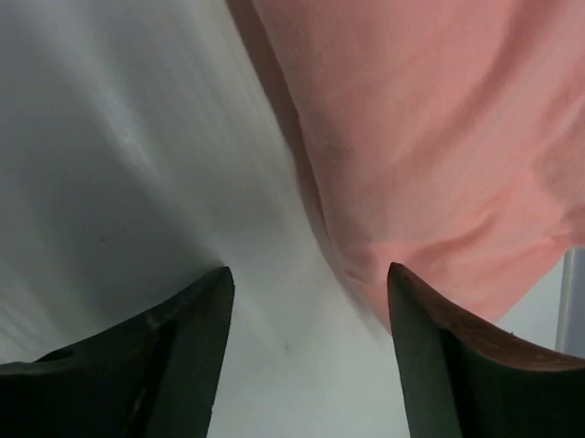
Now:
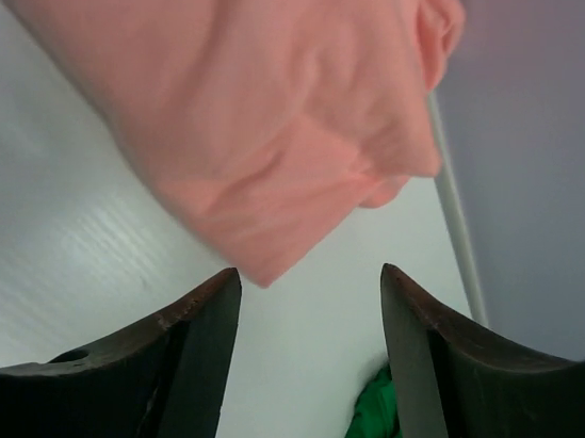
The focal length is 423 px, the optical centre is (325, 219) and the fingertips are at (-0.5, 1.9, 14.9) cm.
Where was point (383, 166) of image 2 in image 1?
[584, 236]
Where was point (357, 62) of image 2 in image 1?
out of view
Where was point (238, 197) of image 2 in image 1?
[432, 265]
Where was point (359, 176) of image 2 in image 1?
[548, 240]
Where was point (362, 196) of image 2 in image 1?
[548, 264]
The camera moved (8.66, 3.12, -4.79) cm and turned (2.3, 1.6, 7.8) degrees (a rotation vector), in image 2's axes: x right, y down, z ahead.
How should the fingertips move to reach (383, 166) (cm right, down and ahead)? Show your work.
Same point in image 1: (584, 236)
Lens distortion: small
Corrected for the turn = (584, 236) rotated by (-2.3, -1.6, -7.8) degrees = (569, 219)
Disparity in x = 569 - 383 = 186 px
Pixels from centre = 569 - 325 = 244 px
Depth = (focal length * move right - pixels from centre * move ahead) / disparity = (423 * 8.66 - 244 * (-4.79)) / 186 = (3663.18 - (-1168.76)) / 186 = 4831.94 / 186 = 26.0 cm
Right of the camera = (x - centre x) * depth / focal length = (383 - 325) * 26.0 / 423 = 3.6 cm
Down from the camera = (y - centre y) * depth / focal length = (166 - 219) * 26.0 / 423 = -3.3 cm
Offset = (right, down, depth) - fingertips = (3.6, -3.3, 26.0) - (-0.5, 1.9, 14.9) = (4.1, -5.2, 11.1) cm
Between the fingers? no
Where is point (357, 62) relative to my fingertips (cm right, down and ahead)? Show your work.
Same point in image 1: out of view, so can't triangulate
Estimated depth ≈ 20.6 cm
Right of the camera = (x - centre x) * depth / focal length = (357 - 325) * 20.6 / 423 = 1.6 cm
Down from the camera = (y - centre y) * depth / focal length = (62 - 219) * 20.6 / 423 = -7.6 cm
Offset = (right, down, depth) - fingertips = (1.6, -7.6, 20.6) - (-0.5, 1.9, 14.9) = (2.1, -9.5, 5.7) cm
Between the fingers? no
